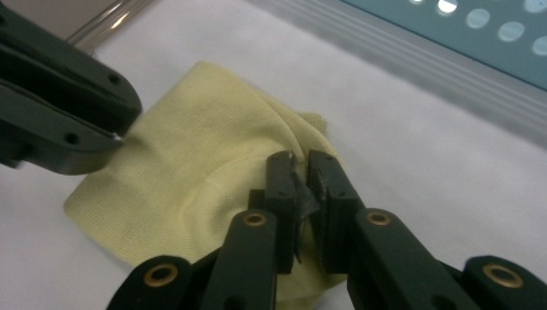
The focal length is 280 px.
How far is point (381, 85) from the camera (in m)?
0.145
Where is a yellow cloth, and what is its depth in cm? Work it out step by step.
Position in the image: (154, 206)
Edge pixels: (116, 254), (275, 100)
Size in the image = √((275 - 116)² + (254 - 100)²) = 221 px
Real size ≈ 7.9 cm
Distance from the camera = focal length × real size / size in the image = 280 × 7.9 / 221 = 10.0 cm
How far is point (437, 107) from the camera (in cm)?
13.8
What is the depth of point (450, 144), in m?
0.130
